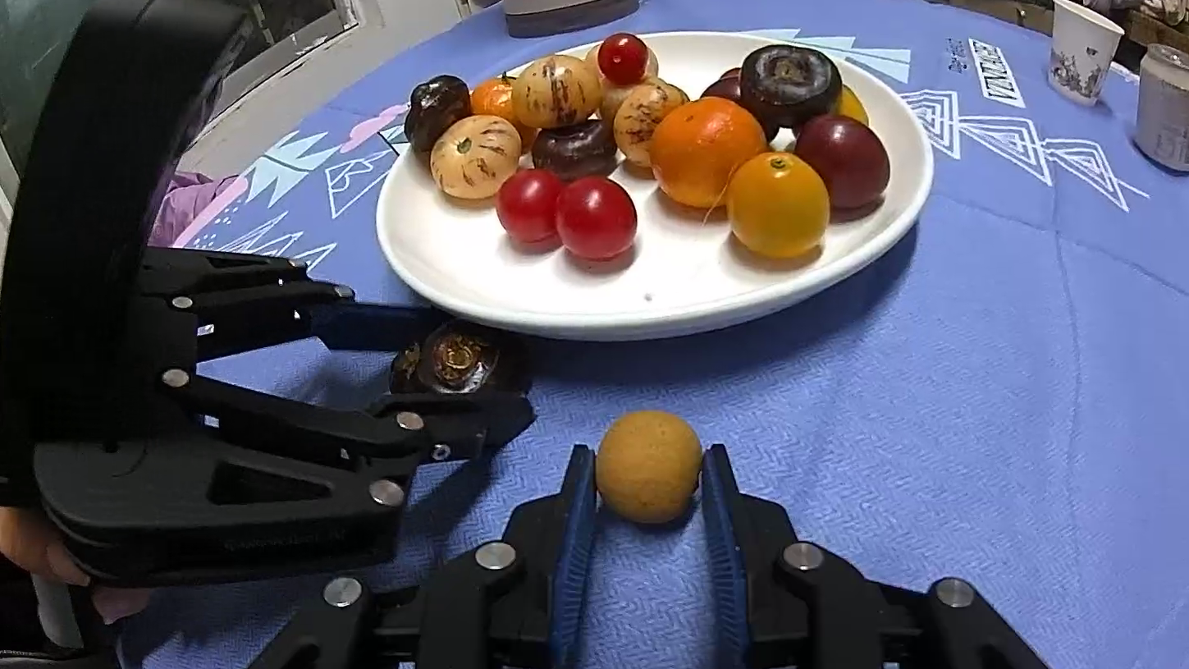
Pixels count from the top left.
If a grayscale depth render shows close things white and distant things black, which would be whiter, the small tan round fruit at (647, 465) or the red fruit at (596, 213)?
the small tan round fruit

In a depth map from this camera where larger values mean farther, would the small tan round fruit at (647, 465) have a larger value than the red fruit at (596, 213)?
no

